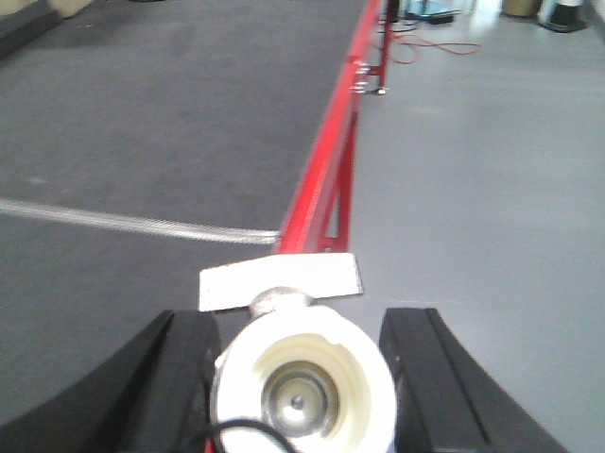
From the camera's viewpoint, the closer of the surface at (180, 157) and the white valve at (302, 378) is the white valve at (302, 378).
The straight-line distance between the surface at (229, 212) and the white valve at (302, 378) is 0.566 meters.
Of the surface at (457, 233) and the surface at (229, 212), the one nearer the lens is the surface at (229, 212).
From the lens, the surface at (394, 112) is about 2.615 meters away.
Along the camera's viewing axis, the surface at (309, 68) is 0.935 meters out.
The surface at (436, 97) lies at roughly 2.723 meters from the camera.
